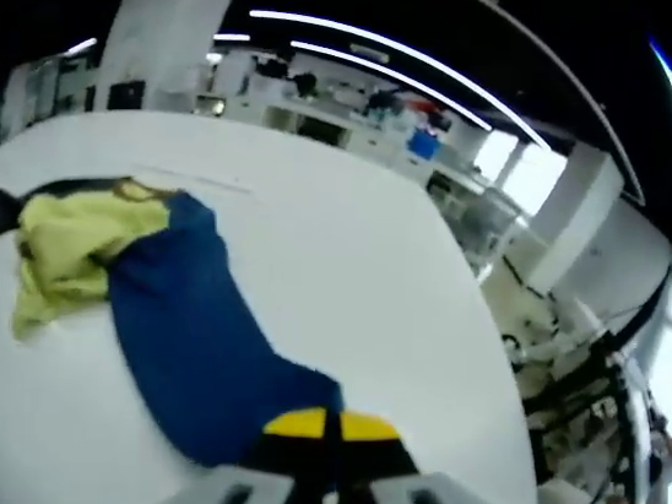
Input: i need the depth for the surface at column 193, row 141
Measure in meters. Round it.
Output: roughly 0.56 meters
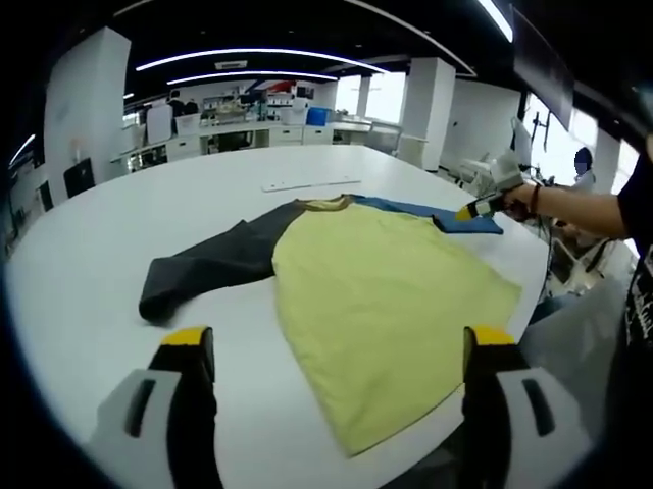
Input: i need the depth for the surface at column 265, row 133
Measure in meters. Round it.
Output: roughly 2.23 meters
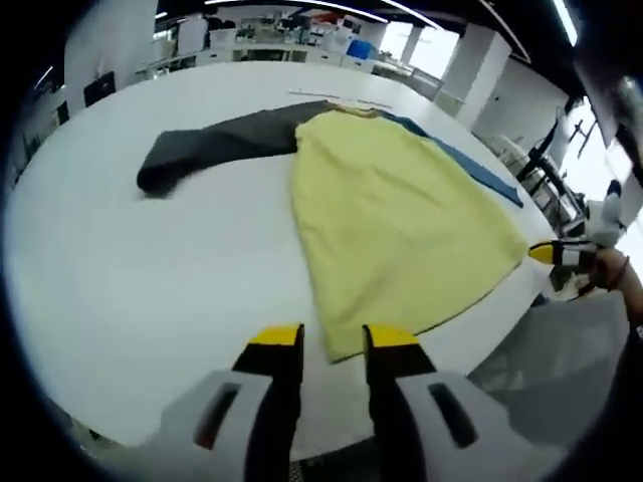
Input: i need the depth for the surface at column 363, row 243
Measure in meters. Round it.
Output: roughly 0.19 meters
